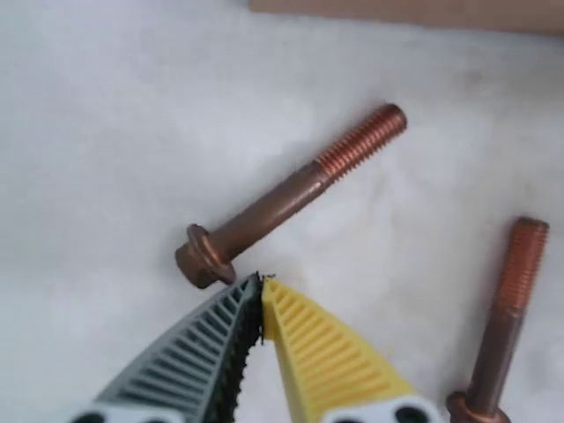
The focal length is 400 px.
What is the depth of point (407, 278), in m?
0.13
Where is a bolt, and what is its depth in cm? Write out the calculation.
Position in the image: (291, 195)
Edge pixels: (185, 275), (378, 107)
Size in pixels = √((378 − 185)² + (275 − 107)²) = 256 px
Physical size ≈ 7.8 cm
Depth = focal length × physical size ÷ size in pixels = 400 × 7.8 ÷ 256 = 12.2 cm
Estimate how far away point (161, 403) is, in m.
0.08
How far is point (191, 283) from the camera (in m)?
0.12
